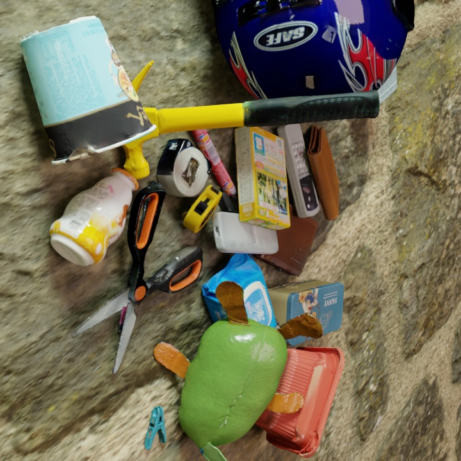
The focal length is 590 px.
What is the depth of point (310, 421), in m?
0.858
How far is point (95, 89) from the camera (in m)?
0.520
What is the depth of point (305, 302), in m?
0.954
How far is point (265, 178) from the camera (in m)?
0.830
